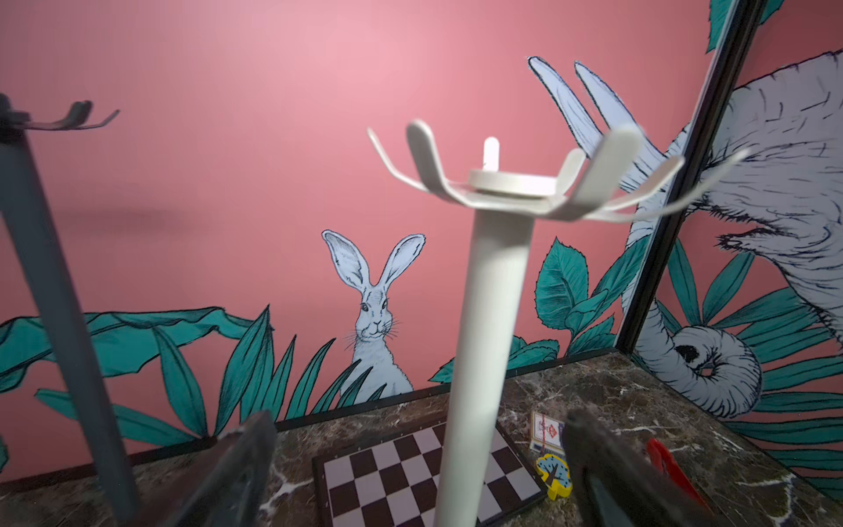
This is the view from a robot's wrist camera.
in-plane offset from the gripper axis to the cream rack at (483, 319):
right: 22 millimeters; up: 28 millimeters
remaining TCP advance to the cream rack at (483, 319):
14 millimeters
